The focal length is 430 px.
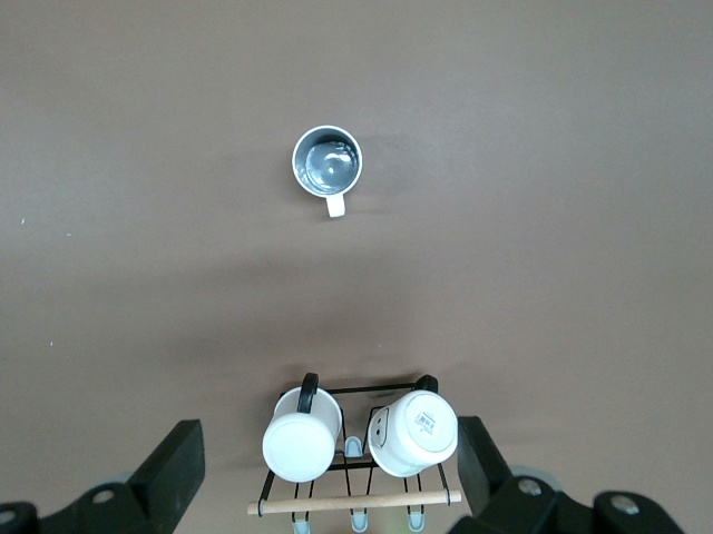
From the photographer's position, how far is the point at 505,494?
4.04 inches

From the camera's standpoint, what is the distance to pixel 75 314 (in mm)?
645

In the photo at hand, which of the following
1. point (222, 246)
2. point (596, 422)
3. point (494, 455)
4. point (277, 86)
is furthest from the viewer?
point (596, 422)

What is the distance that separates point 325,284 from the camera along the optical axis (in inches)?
24.91

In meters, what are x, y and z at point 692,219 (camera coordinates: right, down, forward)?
(0.476, -0.070, 0.611)

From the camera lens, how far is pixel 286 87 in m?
0.586

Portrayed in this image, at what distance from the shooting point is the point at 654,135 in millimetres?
591

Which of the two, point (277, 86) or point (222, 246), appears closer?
point (277, 86)

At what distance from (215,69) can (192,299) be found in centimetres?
32.7

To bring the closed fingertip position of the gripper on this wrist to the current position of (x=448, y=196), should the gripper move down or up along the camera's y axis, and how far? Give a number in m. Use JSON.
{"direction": "up", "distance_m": 0.162}

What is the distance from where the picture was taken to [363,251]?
0.624 meters

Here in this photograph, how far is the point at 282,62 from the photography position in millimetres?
581

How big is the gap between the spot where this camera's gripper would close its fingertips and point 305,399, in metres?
0.397

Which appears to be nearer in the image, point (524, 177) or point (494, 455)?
point (494, 455)

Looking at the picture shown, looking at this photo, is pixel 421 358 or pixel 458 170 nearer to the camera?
pixel 458 170

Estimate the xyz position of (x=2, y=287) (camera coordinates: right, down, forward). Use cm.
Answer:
(-53.3, 2.8, 63.8)

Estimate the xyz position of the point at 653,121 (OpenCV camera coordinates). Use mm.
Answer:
(405, -203, 588)

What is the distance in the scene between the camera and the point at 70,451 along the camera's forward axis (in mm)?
684

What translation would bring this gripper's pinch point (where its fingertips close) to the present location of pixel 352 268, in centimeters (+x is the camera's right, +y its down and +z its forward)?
(0.1, -6.0, 46.5)

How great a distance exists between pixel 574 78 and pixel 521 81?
0.233ft

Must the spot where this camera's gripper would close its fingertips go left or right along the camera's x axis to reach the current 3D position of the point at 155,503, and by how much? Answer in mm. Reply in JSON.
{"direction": "left", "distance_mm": 44}

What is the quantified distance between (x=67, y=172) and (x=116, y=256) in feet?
0.441

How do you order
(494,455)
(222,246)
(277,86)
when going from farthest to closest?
(222,246) → (277,86) → (494,455)

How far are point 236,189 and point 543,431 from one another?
0.592 m

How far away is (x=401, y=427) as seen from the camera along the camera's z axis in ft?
1.605

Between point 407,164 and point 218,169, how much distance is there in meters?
0.265

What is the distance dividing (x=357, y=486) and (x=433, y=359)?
226mm
